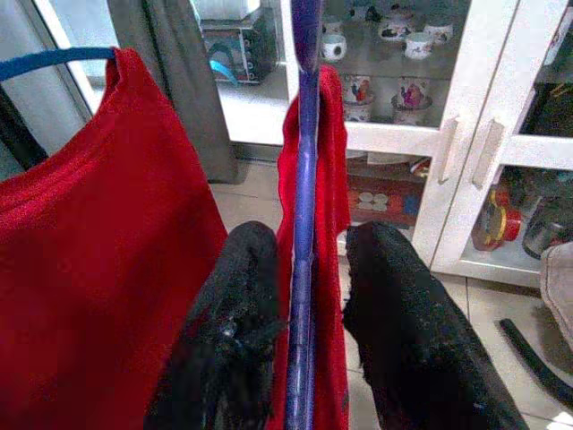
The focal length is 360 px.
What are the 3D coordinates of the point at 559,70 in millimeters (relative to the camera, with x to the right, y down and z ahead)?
(466, -241, 621)

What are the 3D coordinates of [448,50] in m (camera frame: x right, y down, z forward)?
(0.301, -0.301, 0.678)

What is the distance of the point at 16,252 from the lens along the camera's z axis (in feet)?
0.64

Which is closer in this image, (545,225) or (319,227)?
(319,227)

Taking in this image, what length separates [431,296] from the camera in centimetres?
6.7

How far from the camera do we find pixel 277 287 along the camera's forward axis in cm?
7.6

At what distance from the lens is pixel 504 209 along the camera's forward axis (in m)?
0.86

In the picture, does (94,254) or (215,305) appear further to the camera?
(94,254)

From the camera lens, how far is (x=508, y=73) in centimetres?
58.6

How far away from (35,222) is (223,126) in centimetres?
96.6

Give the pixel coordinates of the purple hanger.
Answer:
(303, 224)

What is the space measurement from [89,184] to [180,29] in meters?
0.85

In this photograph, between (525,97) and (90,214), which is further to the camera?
(525,97)

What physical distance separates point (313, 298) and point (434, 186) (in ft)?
2.48

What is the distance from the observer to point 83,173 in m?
0.23

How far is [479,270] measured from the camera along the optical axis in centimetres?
93.8

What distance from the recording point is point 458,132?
679 millimetres

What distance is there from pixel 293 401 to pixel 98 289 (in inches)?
8.03
